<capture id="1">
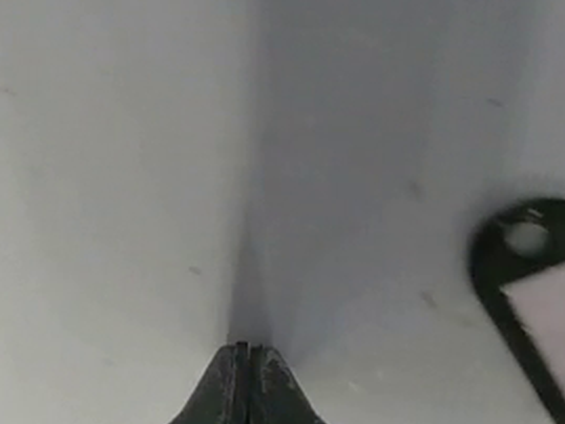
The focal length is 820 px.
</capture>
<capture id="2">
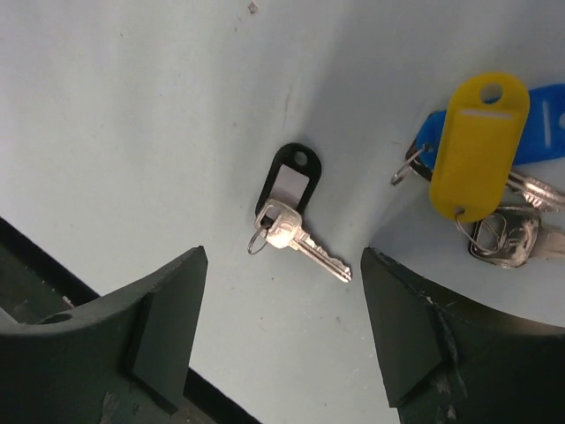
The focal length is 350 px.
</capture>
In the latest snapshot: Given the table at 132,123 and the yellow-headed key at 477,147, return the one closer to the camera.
yellow-headed key

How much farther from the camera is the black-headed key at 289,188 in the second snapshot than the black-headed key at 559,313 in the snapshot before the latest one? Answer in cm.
2.9

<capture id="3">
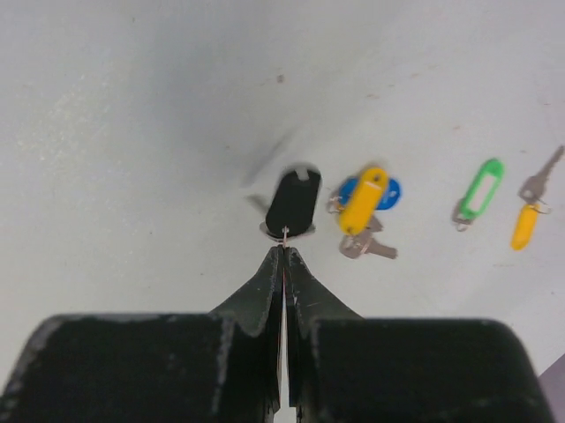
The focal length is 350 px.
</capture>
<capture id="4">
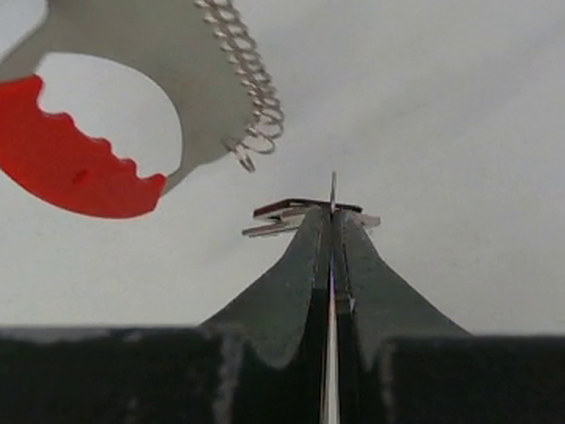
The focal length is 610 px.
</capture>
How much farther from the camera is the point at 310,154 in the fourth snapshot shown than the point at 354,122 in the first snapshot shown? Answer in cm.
29.5

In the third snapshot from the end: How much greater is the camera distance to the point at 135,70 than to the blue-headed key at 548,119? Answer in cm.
6.7

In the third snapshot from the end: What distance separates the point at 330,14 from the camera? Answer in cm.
11.8

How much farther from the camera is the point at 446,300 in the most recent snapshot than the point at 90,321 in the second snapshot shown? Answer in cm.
31.7

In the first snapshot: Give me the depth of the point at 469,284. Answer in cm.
12.9

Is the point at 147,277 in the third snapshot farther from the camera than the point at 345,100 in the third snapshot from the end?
Yes.

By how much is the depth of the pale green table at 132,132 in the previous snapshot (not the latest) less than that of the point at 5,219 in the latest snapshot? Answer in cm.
25.2

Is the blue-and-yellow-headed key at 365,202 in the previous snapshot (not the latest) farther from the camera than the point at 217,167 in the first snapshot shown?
Yes.

